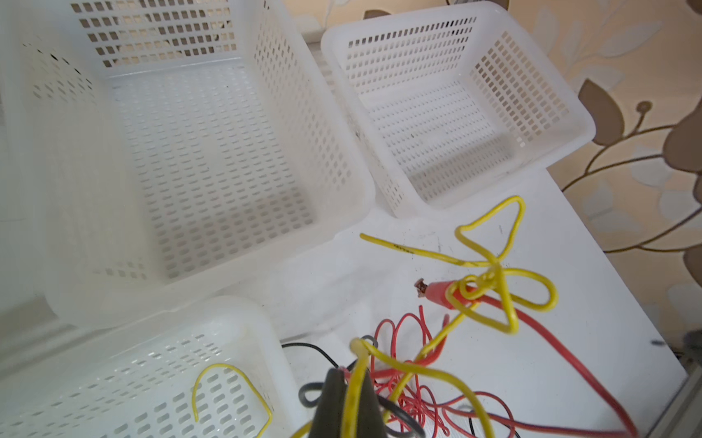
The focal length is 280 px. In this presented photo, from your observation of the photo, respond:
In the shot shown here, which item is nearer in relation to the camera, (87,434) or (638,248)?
(87,434)

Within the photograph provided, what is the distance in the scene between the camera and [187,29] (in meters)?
0.366

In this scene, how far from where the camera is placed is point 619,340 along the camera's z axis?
0.414 meters

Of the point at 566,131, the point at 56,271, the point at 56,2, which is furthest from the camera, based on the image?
the point at 566,131

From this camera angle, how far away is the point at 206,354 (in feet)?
0.830

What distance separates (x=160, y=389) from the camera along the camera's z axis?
251 millimetres

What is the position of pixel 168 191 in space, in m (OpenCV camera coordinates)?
(-0.215, -0.030, 0.322)

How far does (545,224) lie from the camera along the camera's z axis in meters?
0.460

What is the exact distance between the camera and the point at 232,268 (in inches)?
8.65

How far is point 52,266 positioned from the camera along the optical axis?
7.36 inches

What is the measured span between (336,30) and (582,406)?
1.821ft

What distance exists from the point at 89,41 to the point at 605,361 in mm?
777

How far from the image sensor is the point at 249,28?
1.257 ft

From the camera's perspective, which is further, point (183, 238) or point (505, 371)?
point (505, 371)

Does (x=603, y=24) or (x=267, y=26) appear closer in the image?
(x=267, y=26)

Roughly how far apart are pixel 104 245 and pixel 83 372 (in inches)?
4.14

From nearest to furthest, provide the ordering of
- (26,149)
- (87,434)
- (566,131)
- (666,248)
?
(26,149), (87,434), (566,131), (666,248)

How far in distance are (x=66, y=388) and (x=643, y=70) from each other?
737 mm

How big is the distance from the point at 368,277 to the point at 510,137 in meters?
0.362

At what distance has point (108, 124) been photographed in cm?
32.6

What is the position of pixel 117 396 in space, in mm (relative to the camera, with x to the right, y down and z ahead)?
(-194, 137, 221)

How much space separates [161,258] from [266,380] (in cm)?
17.6

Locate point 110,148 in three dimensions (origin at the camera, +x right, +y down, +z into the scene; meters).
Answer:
(-0.274, -0.075, 0.312)
